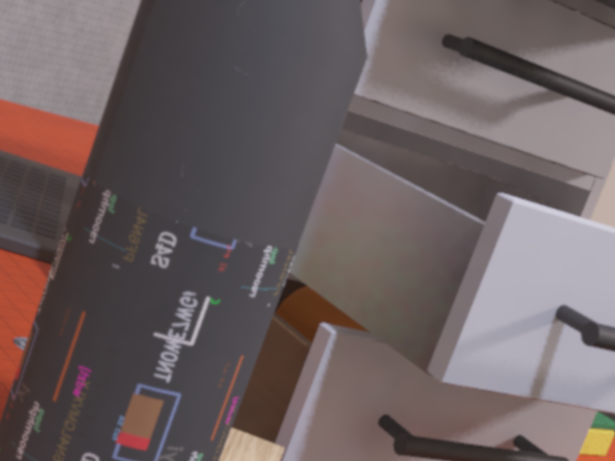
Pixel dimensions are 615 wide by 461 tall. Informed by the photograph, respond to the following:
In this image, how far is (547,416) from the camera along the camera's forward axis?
0.715 meters

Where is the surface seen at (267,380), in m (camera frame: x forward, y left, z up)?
(0.661, 0.021, -0.080)

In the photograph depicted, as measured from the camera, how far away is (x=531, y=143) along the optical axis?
730 mm

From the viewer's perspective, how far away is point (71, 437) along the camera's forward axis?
1.510 feet

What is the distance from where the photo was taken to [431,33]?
0.671m

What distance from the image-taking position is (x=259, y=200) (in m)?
0.450

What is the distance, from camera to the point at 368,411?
0.647 meters

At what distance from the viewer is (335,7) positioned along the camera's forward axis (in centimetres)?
44.8

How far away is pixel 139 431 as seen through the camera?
0.459 meters

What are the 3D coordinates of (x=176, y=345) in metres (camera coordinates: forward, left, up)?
(0.454, 0.048, -0.042)

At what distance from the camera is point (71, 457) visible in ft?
1.512
